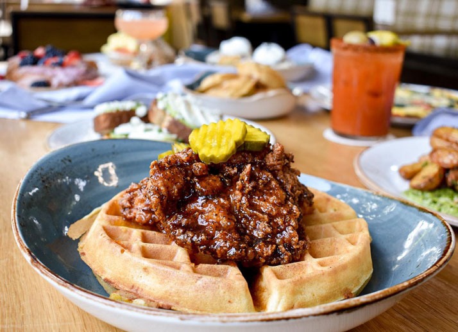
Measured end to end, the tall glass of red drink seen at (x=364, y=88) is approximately 11.0 cm.
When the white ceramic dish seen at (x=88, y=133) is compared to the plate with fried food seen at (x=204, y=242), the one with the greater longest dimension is the plate with fried food.
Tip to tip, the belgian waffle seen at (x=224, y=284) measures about 20.0 cm.
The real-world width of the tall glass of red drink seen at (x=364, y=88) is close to 7.2 cm.
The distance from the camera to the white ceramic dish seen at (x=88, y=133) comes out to 79.2 cm.
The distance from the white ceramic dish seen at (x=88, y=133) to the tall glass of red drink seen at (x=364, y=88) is 32.0 cm.
